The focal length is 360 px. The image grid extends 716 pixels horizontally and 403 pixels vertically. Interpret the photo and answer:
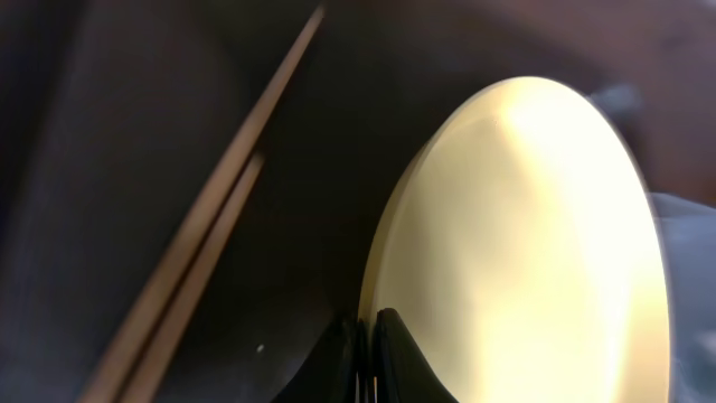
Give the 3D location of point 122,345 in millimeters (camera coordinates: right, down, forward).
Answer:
(-77, 46, 116)

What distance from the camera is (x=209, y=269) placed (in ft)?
0.428

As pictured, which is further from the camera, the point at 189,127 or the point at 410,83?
the point at 410,83

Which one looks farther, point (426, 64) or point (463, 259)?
point (426, 64)

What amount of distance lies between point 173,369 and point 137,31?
0.400 feet

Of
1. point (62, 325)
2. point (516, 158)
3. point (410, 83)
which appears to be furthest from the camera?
point (410, 83)

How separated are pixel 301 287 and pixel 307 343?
0.070ft

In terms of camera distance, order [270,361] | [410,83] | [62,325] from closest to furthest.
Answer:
[62,325], [270,361], [410,83]

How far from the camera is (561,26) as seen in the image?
248 mm

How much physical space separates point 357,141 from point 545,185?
0.289ft

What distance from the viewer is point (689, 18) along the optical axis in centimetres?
33.3

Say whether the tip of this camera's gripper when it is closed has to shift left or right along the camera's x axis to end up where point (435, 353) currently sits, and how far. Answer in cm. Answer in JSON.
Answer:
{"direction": "right", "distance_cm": 2.7}

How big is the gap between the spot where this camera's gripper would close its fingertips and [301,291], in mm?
53

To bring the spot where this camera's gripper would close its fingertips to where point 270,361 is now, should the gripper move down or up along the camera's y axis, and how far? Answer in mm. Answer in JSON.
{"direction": "down", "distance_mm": 25}

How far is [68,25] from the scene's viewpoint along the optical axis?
12.5cm

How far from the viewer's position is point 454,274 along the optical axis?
133 mm

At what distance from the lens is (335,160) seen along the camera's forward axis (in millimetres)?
158

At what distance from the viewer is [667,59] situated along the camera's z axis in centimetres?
30.2

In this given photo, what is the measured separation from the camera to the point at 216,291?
0.429 ft

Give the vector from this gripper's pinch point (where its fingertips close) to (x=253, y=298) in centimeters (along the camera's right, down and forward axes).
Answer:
(-3.9, 0.2, 4.0)

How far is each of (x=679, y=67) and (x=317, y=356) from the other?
1.308ft

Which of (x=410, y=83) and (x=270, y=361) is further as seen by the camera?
(x=410, y=83)

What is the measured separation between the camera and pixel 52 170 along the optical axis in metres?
0.116

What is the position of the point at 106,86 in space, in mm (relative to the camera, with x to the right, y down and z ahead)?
(-90, -41, 127)

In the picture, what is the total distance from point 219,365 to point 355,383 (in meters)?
0.074

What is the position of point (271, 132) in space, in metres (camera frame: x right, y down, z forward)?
(-0.037, -0.028, 0.149)
